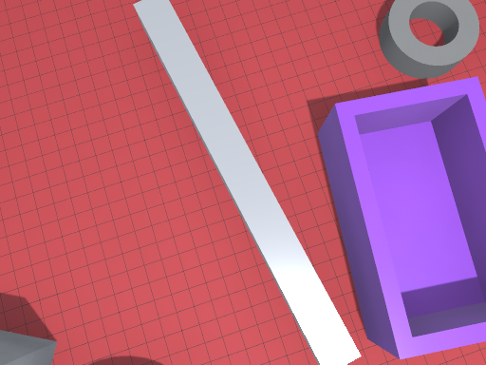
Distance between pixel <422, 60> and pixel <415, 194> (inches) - 3.3 inches
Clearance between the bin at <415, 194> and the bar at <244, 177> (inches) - 0.5 inches
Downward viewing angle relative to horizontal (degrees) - 79 deg
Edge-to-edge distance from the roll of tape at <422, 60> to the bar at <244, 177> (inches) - 4.6 inches
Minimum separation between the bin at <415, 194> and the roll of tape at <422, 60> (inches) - 0.9 inches
